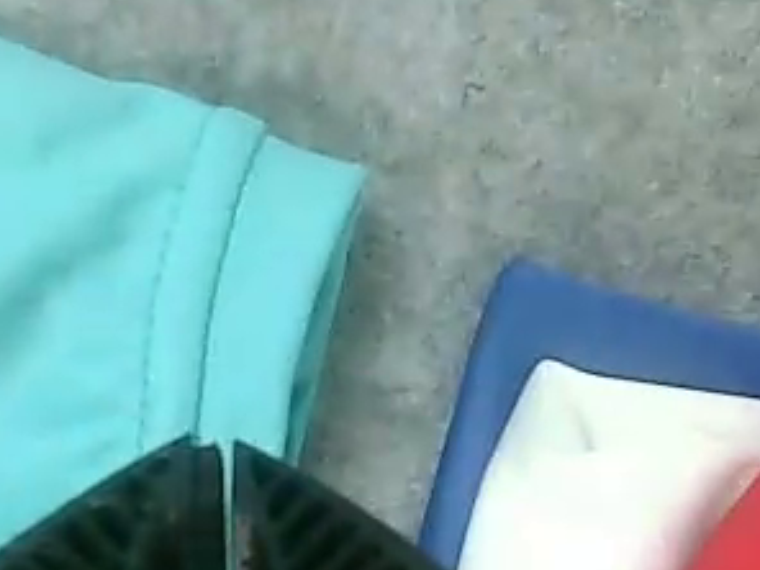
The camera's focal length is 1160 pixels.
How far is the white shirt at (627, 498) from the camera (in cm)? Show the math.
Real span ≈ 3.2 cm
Endpoints: (511, 413), (695, 549)
Span in the image = √((695 - 511)² + (549 - 413)²) = 229 px
Depth = focal length · real span / span in the image = 1160 · 3.2 / 229 = 16.2 cm
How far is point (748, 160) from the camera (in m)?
0.183
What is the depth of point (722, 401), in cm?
17.2
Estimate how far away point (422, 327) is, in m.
0.186
